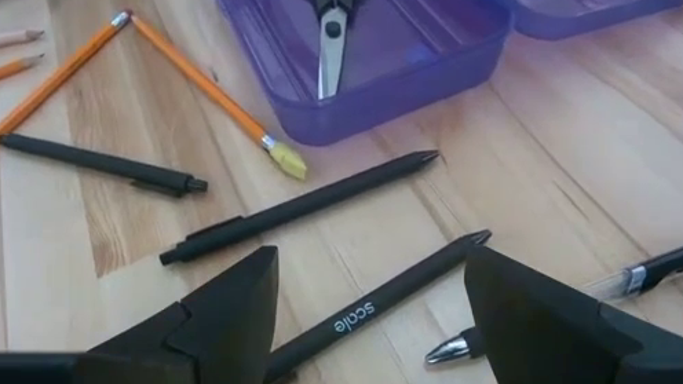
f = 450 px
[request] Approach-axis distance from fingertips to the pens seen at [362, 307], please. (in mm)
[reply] 61 millimetres.
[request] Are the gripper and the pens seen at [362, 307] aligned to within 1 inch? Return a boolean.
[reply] False
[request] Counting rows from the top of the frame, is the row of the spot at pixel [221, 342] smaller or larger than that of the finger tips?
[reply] Larger.
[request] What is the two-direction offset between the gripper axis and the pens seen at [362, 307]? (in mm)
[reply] Right 2 millimetres, down 57 millimetres.
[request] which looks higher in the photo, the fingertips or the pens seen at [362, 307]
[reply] The fingertips.
